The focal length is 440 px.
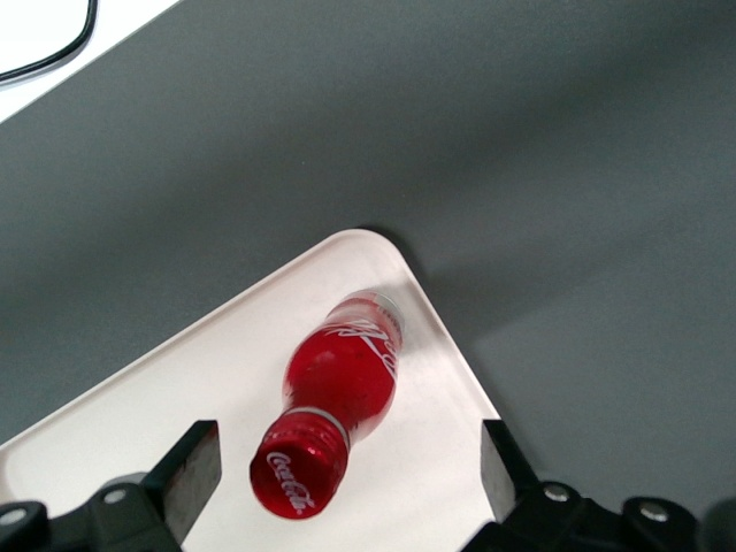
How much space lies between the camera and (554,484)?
0.10 metres

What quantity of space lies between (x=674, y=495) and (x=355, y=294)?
0.27 meters

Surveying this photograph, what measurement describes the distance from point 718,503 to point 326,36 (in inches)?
16.46

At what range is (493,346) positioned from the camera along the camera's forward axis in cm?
30.6

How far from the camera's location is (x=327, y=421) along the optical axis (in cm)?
14.3

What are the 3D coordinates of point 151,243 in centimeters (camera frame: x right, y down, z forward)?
(-15.9, -2.4, 31.5)

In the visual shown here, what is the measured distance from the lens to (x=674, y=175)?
284 millimetres

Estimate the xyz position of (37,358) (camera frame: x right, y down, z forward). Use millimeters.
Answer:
(-254, 62, 331)

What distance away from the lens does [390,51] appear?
28.8cm

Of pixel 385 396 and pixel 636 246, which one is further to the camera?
pixel 636 246

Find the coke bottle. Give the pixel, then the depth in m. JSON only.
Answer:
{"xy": [342, 392], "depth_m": 0.170}

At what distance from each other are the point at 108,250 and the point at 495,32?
304 mm

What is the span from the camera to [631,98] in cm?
28.1

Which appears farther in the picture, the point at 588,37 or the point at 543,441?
the point at 543,441

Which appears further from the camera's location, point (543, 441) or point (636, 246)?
point (543, 441)

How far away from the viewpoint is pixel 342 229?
304 mm

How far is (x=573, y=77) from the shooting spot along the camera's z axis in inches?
11.11

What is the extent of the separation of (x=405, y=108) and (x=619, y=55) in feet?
0.46

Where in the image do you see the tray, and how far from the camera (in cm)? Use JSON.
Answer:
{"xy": [151, 427], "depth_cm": 33.0}
